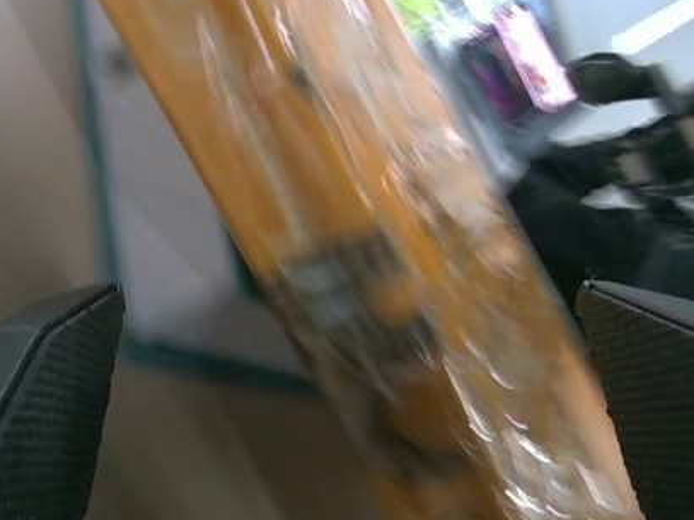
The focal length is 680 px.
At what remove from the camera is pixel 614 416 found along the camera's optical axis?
0.097 m

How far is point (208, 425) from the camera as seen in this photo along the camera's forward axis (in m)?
0.141

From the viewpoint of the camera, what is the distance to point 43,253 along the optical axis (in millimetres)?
121

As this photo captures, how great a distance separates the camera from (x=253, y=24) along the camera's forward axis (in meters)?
0.096

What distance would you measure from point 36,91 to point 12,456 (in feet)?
0.336

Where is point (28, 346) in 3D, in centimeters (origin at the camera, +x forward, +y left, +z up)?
(7.0, 3.5, -1.0)

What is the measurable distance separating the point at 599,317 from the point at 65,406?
74 millimetres

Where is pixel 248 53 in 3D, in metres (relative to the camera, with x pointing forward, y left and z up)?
(0.095, 0.014, 0.030)

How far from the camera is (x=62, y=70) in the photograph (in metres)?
0.151

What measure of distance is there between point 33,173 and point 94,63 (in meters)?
0.049

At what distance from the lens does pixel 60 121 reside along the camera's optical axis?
0.142 meters

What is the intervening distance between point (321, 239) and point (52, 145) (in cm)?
7.3

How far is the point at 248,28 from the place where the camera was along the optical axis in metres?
0.096

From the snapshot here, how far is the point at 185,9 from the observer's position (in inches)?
3.70

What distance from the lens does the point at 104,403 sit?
9.1 centimetres

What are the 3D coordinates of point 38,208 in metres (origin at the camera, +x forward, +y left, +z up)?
(0.124, 0.059, 0.010)
